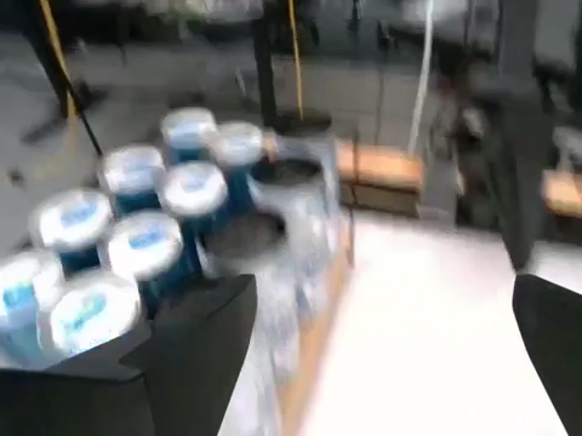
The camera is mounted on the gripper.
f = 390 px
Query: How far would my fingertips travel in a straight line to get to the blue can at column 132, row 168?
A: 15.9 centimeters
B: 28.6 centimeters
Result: B
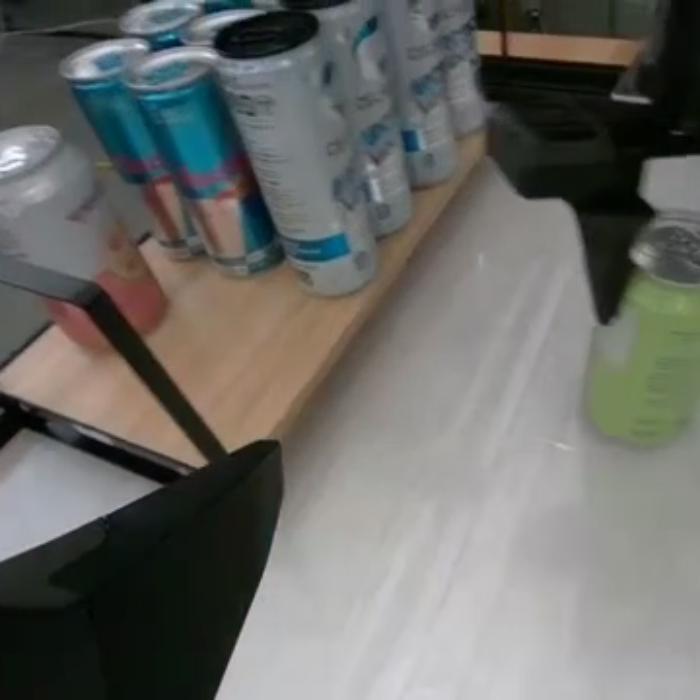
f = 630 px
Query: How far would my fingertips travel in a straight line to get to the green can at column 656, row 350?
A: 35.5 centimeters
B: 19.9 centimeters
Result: B
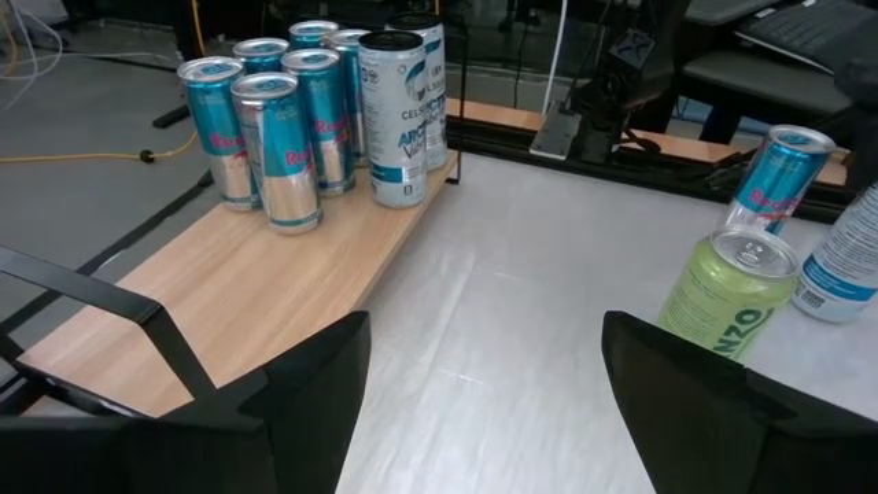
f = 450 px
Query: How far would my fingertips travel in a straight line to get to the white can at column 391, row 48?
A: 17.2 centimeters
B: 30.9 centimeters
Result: B
